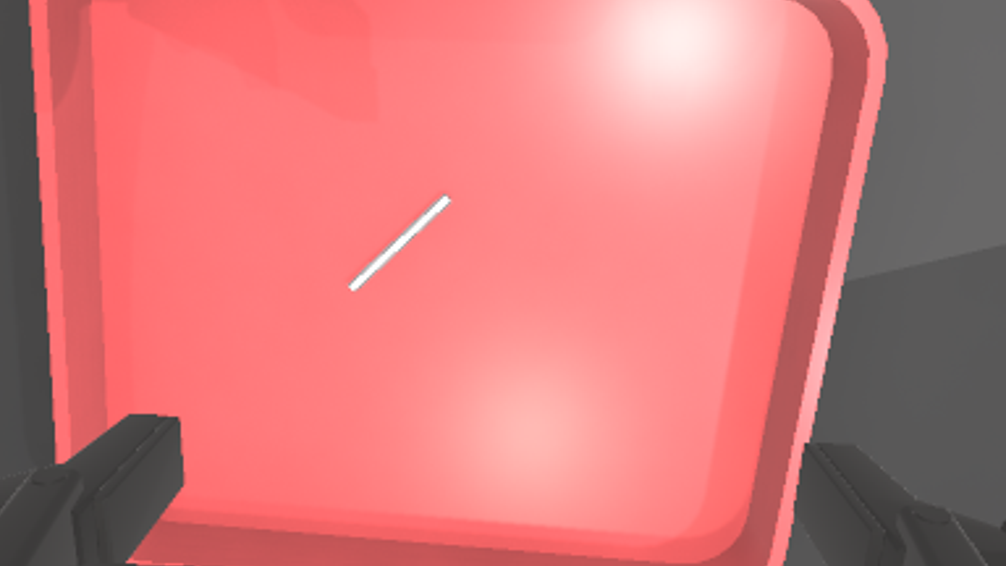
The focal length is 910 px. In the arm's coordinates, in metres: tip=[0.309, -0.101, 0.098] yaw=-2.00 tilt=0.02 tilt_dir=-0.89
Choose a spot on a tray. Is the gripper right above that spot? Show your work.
Tray: at (522, 315)
Spot straight below the gripper: (491, 283)
Gap right in the image ≈ 0.010 m
Gap up in the image ≈ -0.010 m
Image right, in the arm's axes = (cos(yaw), sin(yaw)) = (cos(-2.00), sin(-2.00)) = (-0.416, -0.909)
Image up, in the arm's axes = (-sin(yaw), cos(yaw)) = (0.909, -0.416)
Move = gap right · image right + gap up · image up = 0.010 · (-0.416, -0.909) + (-0.010) · (0.909, -0.416) = (-0.013, -0.005) m
Target = tip + move = (0.309, -0.101) + (-0.013, -0.005) = (0.296, -0.106) m
Length of the move = √((-0.013)² + (-0.005)²) = 0.014 m
Lined up (within 0.02 m)? 0.014 < 0.02, so yes
